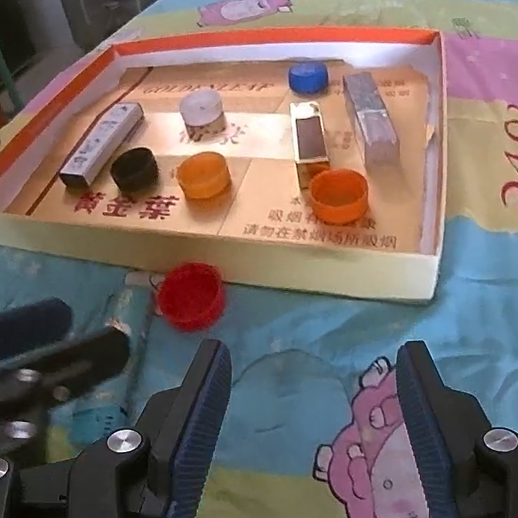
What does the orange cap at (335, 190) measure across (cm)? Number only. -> 3
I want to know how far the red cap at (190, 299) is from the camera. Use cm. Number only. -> 20
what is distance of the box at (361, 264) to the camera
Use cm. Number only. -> 18
